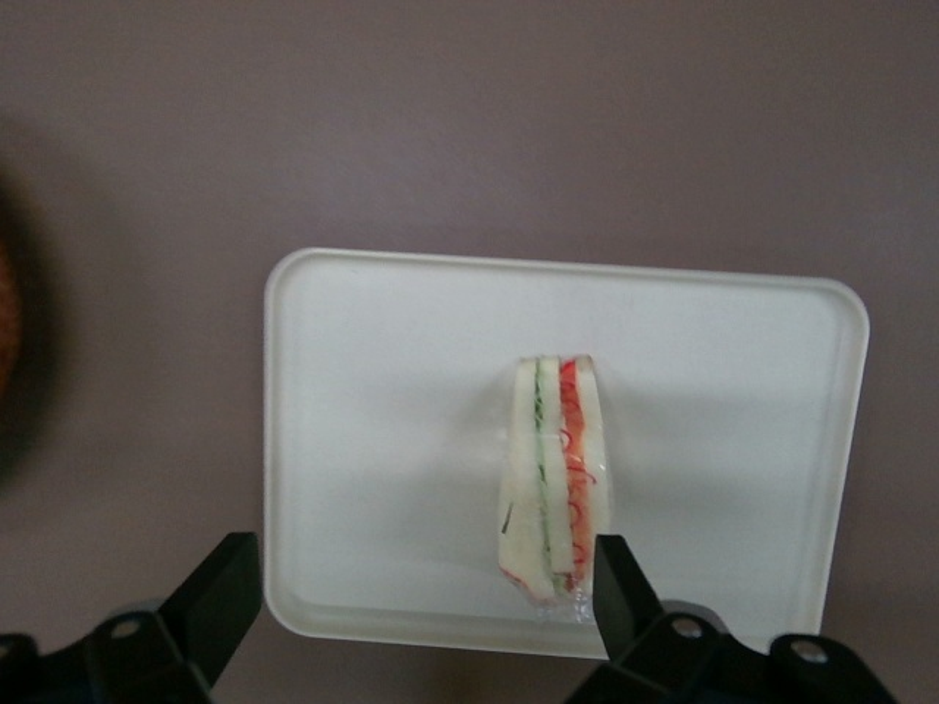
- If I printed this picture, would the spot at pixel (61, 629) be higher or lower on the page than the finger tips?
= lower
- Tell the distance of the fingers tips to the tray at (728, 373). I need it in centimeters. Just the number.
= 26.8
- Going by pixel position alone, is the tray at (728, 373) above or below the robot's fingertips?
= above
